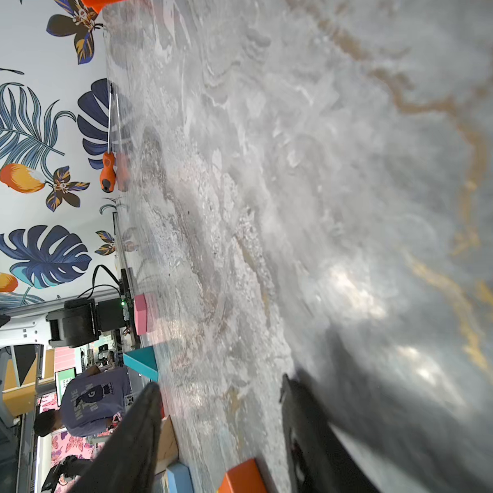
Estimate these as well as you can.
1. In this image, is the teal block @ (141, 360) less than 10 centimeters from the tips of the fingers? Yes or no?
no
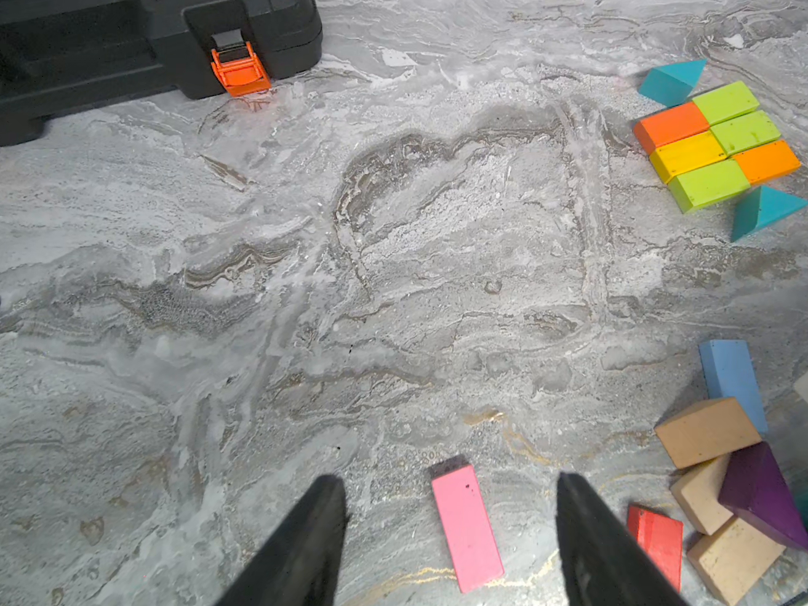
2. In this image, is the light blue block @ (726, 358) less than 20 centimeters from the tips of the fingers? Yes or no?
no
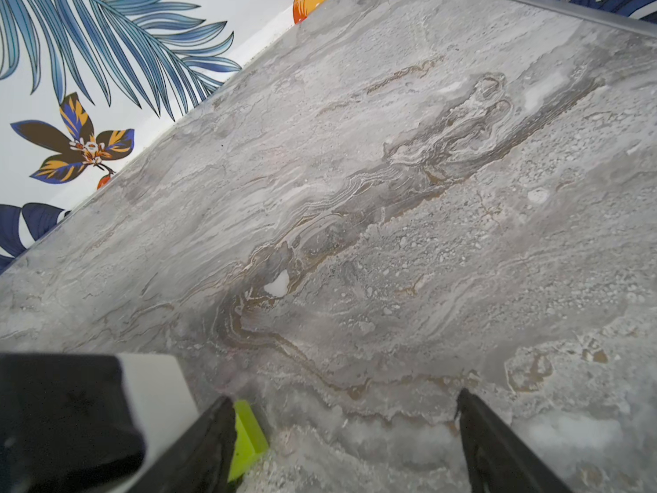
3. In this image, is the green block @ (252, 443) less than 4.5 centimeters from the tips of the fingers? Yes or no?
no
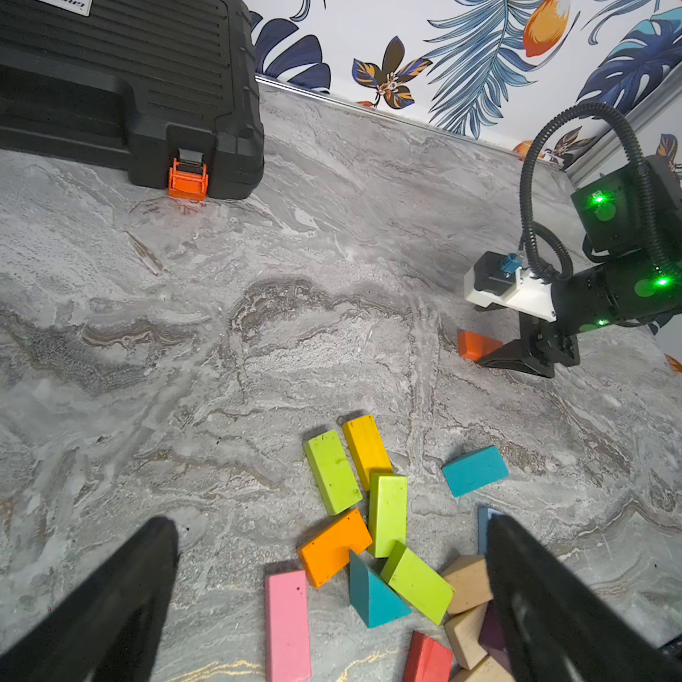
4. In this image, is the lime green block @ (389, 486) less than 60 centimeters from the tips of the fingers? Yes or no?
yes
